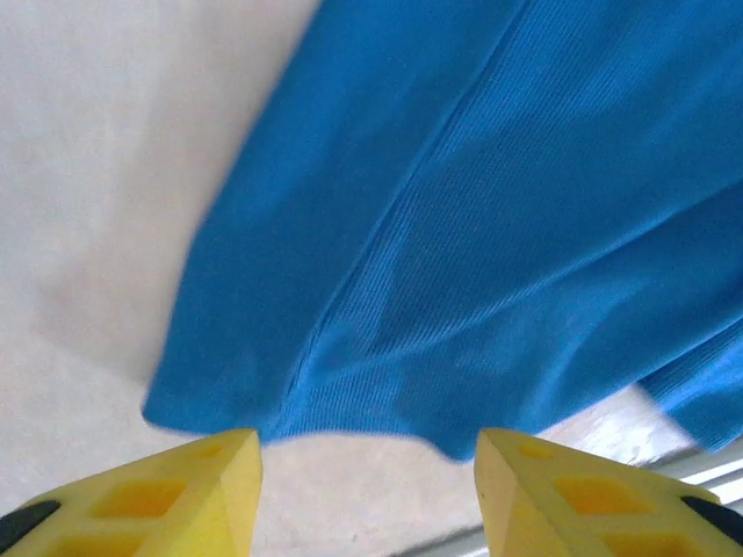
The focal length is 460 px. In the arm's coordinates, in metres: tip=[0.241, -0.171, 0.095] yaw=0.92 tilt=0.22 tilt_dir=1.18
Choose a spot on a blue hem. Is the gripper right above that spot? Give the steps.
Blue hem: pixel (466, 255)
Where the gripper would land: (325, 312)
Error right in the picture ~ 0.048 m
Error up in the picture ~ 0.016 m
Picture right, in the arm's axes = (cos(yaw), sin(yaw)) = (cos(0.92), sin(0.92)) = (0.606, 0.796)
Picture up, in the arm's axes = (-sin(yaw), cos(yaw)) = (-0.796, 0.606)
Move = error right * picture right + error up * picture up = 0.048 * (0.606, 0.796) + 0.016 * (-0.796, 0.606) = (0.016, 0.048) m
Goal = tip + move = (0.241, -0.171) + (0.016, 0.048) = (0.257, -0.123) m
Distance to move = sqrt(0.016**2 + 0.048**2) = 0.051 m
Lined up (within 0.02 m)? 0.051 >= 0.02, so no
